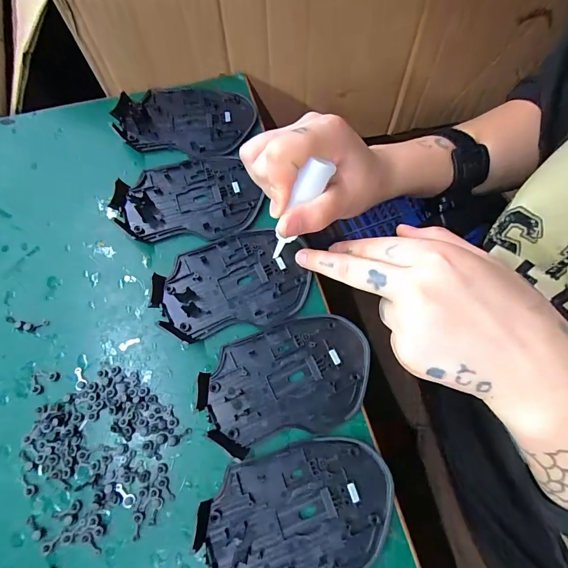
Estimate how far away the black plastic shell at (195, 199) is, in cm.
26.3
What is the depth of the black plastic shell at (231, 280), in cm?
24.3
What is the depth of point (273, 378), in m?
0.22
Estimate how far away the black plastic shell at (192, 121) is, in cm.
28.9
